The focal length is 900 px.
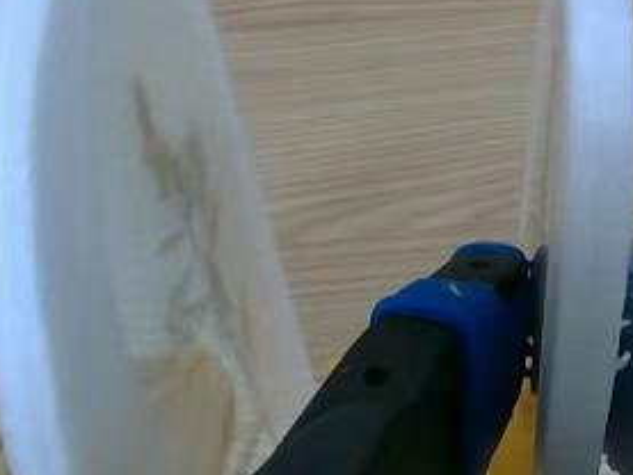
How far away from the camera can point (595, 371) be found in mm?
104

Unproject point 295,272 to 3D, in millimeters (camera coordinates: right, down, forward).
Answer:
(-4, 9, 229)

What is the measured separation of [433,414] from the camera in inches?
4.49

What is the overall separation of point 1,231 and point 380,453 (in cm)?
5.3

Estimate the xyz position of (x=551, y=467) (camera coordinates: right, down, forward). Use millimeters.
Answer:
(30, 30, 112)

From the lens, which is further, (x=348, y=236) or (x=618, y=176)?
(x=348, y=236)

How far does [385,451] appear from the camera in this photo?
97mm

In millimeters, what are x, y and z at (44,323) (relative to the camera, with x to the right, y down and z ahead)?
(-32, 10, 117)

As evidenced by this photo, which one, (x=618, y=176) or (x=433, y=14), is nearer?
(x=618, y=176)

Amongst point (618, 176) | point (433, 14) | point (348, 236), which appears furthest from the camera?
point (433, 14)

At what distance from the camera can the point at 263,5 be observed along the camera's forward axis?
0.292 metres

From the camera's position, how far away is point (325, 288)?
226mm

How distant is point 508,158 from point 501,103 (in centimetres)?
2.1

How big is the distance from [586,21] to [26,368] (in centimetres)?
7.8

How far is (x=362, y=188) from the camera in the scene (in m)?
0.243

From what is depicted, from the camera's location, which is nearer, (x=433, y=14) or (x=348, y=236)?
(x=348, y=236)

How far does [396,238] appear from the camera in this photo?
23.2cm

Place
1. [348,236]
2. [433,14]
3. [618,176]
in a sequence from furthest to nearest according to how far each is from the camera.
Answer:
[433,14]
[348,236]
[618,176]

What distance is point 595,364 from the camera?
103 millimetres

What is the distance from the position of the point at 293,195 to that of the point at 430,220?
37 mm

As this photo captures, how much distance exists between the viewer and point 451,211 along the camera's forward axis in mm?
236

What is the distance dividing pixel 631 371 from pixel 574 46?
0.175ft

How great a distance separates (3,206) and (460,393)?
63mm
